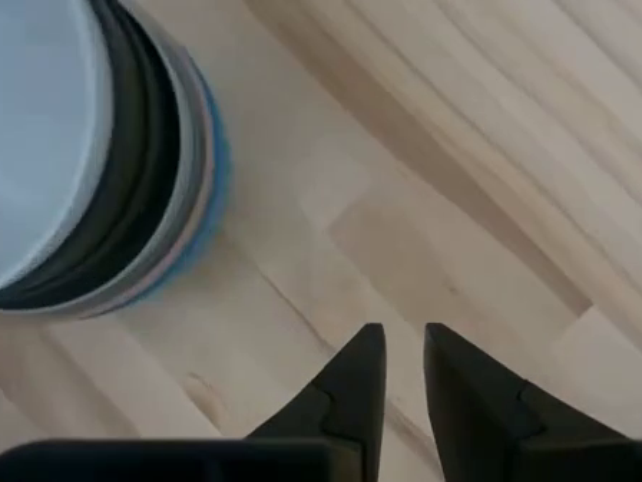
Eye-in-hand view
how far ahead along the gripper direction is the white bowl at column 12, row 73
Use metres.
about 0.084 metres
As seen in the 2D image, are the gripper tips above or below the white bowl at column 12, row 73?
below
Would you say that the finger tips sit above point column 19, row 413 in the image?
yep
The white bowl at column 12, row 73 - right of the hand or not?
nope
